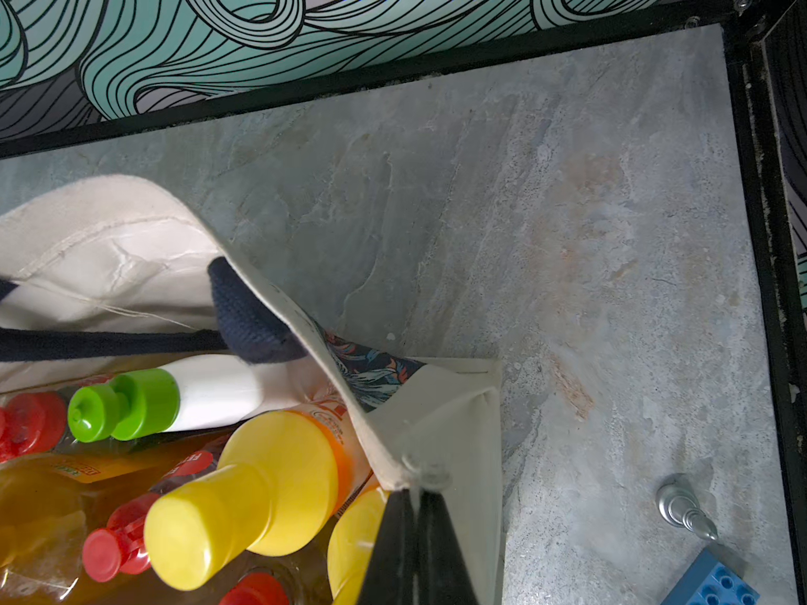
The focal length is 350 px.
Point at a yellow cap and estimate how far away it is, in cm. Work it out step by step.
Location: (248, 490)
Edges: (179, 487), (236, 556)
Size in the image = sqrt((236 - 179)^2 + (556 - 487)^2) = 89 px
Real size: about 3.0 cm
Depth = focal length * real size / size in the image = 350 * 3.0 / 89 = 11.8 cm
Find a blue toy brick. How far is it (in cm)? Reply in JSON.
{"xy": [708, 591], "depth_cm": 25.9}
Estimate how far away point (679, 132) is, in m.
0.324
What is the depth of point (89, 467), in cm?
20.7
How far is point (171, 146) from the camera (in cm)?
43.1
